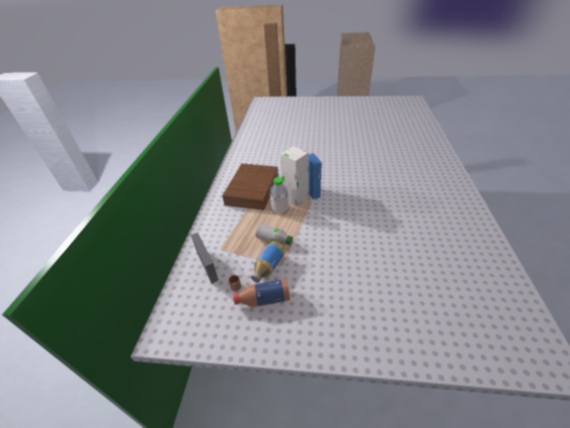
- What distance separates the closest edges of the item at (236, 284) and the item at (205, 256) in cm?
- 4.3 centimetres
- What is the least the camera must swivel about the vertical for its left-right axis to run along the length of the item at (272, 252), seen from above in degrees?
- 61°
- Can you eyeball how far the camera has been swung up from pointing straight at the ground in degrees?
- 48°
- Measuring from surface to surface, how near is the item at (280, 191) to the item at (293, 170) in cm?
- 1.8 centimetres
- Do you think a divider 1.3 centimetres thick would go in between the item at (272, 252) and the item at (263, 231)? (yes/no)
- yes
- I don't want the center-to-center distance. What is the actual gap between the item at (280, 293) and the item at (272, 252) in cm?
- 1.4 centimetres
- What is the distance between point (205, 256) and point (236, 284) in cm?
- 12.3 centimetres
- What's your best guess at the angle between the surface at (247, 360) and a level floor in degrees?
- 0°
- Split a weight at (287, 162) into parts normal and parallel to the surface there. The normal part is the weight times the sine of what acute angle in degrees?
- 1°
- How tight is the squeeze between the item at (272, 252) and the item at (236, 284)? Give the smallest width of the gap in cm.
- 3.1 centimetres
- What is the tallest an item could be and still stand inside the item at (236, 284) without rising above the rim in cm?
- 3.2 centimetres
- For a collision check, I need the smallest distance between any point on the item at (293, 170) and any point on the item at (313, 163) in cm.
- 1.3 centimetres
